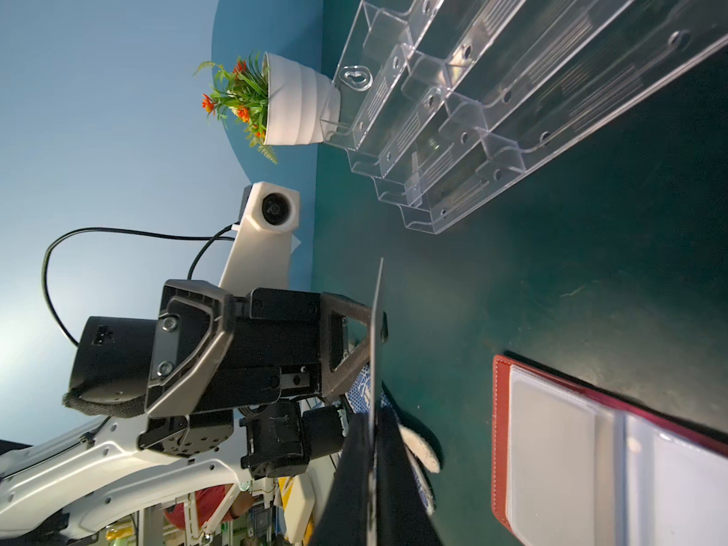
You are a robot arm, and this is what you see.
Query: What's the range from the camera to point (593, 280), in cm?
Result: The depth is 15.8 cm.
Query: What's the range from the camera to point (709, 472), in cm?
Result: The depth is 11.9 cm.
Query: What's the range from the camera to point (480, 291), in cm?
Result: The depth is 22.6 cm.
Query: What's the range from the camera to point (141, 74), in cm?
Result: The depth is 51.1 cm.
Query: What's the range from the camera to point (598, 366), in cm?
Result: The depth is 15.8 cm.
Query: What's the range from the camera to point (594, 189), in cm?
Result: The depth is 15.5 cm.
